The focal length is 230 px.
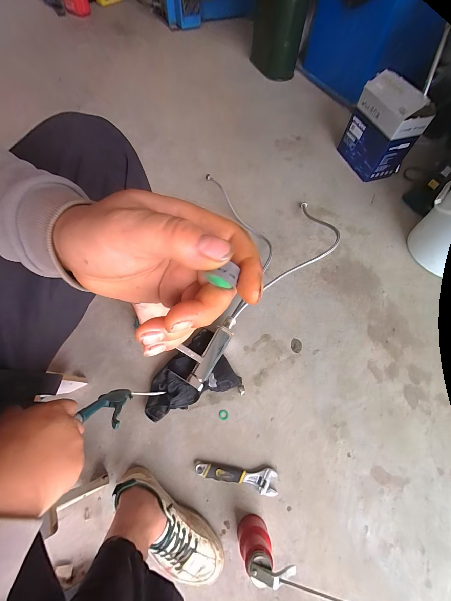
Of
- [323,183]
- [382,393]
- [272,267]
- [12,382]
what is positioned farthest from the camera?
[323,183]

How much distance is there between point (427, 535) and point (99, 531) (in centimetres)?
72.0

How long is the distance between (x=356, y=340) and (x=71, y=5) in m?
2.818

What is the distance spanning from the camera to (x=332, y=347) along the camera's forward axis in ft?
2.273

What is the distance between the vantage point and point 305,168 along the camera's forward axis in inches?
41.20

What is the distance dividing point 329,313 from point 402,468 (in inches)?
16.57

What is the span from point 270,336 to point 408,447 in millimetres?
435

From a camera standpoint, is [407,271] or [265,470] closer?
[265,470]

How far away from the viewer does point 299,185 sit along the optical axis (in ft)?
3.315

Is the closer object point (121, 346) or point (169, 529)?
point (169, 529)

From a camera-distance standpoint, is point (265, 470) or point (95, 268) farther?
point (265, 470)

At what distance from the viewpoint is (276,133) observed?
1.161m

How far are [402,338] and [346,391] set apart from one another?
252 millimetres

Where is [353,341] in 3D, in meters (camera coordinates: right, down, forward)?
(0.387, 0.123, 0.702)

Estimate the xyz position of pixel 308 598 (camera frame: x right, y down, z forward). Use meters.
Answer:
(0.168, 0.601, 0.471)

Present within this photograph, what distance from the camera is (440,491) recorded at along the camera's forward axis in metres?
0.548

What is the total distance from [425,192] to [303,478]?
3.761 feet

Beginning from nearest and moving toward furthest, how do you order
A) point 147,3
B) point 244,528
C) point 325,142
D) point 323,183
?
point 244,528 < point 323,183 < point 325,142 < point 147,3

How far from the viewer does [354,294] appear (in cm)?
77.5

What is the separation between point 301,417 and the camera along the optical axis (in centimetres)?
60.6

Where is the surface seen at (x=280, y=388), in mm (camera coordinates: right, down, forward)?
(150, 239, 634)

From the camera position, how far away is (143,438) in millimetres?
582

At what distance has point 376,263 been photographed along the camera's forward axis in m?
0.848
